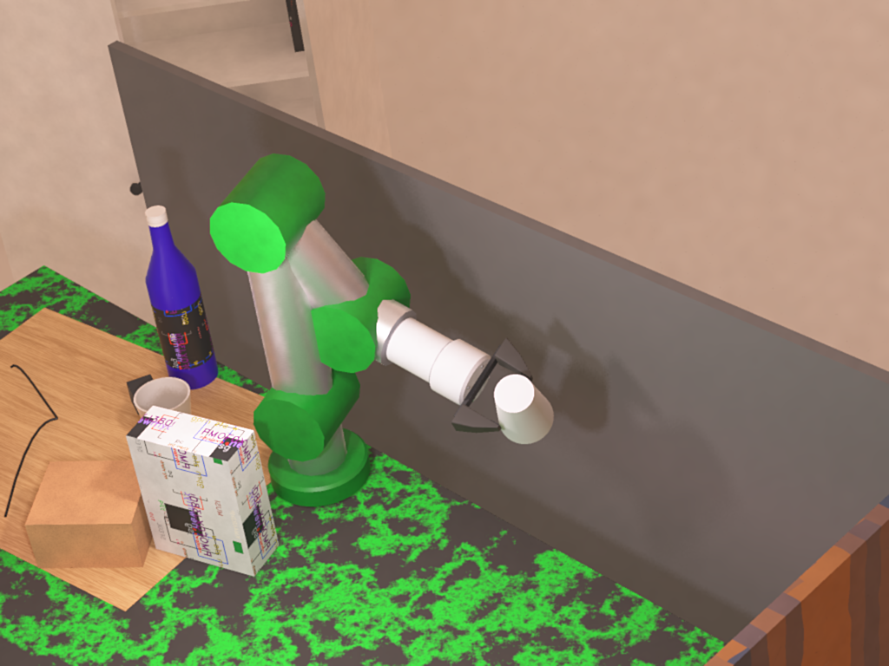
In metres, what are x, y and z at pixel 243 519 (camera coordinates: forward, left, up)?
(2.727, 0.265, -0.246)

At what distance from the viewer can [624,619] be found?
264.2 cm

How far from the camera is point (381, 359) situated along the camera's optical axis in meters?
2.750

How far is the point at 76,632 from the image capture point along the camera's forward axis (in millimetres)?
2738

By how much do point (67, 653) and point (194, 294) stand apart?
59.9cm

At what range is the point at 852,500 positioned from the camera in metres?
2.638

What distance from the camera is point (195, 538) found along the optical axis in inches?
110.02

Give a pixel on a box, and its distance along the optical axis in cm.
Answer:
(89,516), 279.7 cm

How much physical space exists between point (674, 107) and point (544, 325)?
239.6 centimetres

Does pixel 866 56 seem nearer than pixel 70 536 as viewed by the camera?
No

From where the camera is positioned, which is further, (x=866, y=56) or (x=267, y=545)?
(x=866, y=56)

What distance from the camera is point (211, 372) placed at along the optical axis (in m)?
3.134

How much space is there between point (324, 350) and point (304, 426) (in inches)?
4.36

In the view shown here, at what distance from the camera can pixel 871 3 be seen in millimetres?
5522

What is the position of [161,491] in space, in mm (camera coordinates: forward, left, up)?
(2767, 380, -212)

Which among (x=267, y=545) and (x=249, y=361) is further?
(x=249, y=361)

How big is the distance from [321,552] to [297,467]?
0.141 m

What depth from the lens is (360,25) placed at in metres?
4.203
